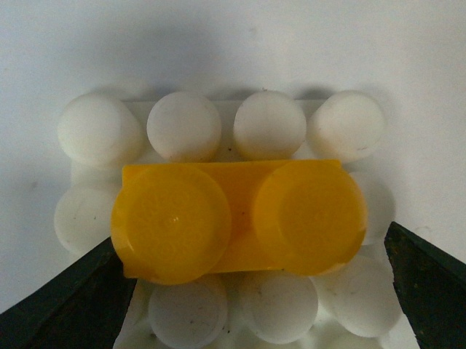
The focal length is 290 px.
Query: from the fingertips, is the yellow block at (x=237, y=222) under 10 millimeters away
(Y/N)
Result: N
